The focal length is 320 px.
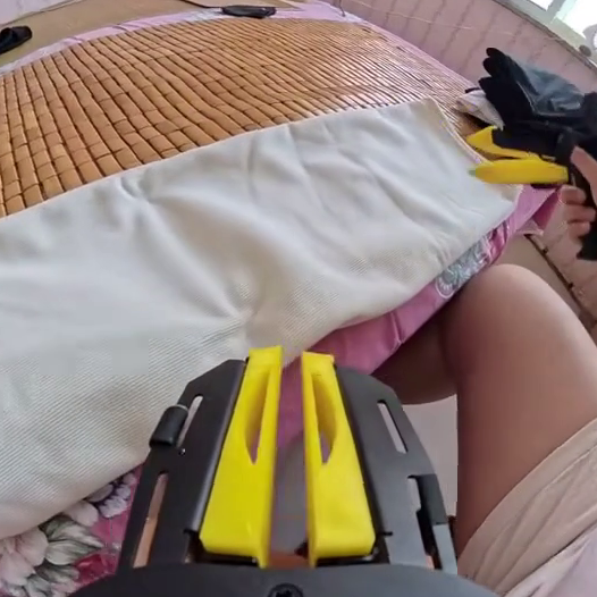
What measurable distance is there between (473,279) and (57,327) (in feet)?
1.52

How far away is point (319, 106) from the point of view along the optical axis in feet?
1.70

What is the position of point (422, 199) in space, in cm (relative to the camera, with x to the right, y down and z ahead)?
(16.0, -13.2, 39.2)

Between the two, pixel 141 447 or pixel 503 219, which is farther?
pixel 503 219

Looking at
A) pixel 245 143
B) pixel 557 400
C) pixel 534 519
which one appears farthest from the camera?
pixel 245 143

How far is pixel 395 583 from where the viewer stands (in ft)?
0.13

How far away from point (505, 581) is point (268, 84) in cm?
76.1

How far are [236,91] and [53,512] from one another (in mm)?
619

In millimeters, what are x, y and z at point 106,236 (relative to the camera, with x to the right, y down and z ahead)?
(-174, -61, 260)

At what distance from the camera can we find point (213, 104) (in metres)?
0.46

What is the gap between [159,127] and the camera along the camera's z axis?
40.9 cm

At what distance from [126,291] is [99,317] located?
3.1 cm

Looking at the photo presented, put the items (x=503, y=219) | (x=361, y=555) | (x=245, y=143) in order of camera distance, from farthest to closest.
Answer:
1. (x=503, y=219)
2. (x=245, y=143)
3. (x=361, y=555)

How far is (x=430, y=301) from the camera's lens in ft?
1.25

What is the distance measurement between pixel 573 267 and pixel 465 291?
1601 mm

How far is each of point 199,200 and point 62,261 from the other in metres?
0.14

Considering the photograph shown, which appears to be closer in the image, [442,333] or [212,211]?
[212,211]

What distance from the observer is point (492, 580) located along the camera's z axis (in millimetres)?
164

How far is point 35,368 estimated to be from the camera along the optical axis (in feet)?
0.56

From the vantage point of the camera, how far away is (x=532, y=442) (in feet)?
0.73

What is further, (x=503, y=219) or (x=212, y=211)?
(x=503, y=219)

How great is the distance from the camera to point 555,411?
0.731 ft

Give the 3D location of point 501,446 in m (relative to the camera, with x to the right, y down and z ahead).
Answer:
(0.197, 0.135, 0.247)
